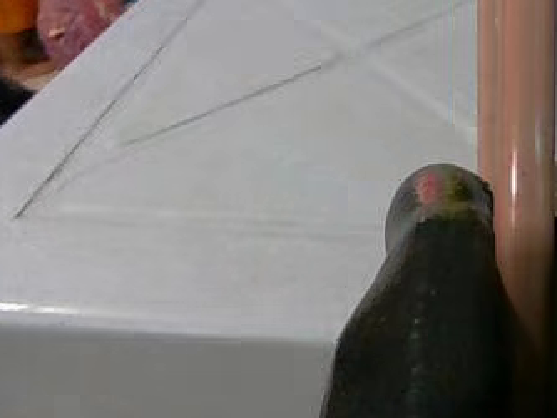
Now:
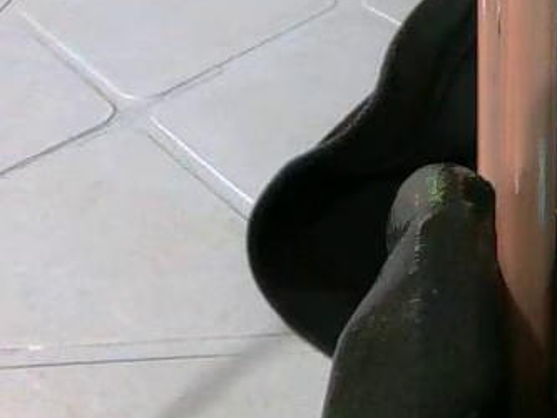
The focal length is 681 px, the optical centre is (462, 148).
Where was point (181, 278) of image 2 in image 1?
hidden
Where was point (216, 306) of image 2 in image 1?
hidden
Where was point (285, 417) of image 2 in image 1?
hidden
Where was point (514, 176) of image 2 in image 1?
moved
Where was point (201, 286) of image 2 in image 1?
hidden
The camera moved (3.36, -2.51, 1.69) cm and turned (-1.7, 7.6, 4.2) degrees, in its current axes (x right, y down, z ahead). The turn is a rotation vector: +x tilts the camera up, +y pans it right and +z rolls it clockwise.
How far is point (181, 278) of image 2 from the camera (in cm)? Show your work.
In image 1: hidden, so can't triangulate
Estimated depth ≈ 16.4 cm
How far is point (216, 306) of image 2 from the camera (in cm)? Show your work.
In image 1: hidden, so can't triangulate
Estimated depth ≈ 15.8 cm
